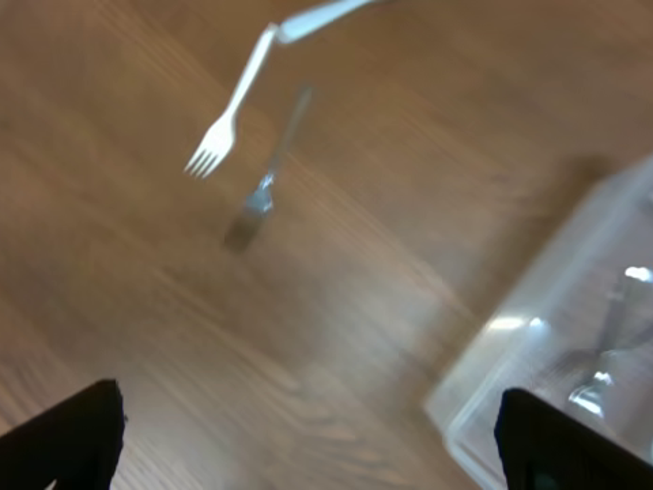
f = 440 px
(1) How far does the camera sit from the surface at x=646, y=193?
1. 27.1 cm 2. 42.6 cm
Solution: 2
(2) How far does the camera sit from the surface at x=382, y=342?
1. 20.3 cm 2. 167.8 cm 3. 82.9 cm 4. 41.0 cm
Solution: 4
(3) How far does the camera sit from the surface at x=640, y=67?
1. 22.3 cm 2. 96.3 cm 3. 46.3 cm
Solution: 3
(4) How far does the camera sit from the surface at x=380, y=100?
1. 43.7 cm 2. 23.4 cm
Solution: 1
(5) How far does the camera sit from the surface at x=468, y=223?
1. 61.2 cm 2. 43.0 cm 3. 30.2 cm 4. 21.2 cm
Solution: 2
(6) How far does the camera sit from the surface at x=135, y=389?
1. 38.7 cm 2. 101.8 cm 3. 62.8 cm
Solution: 1
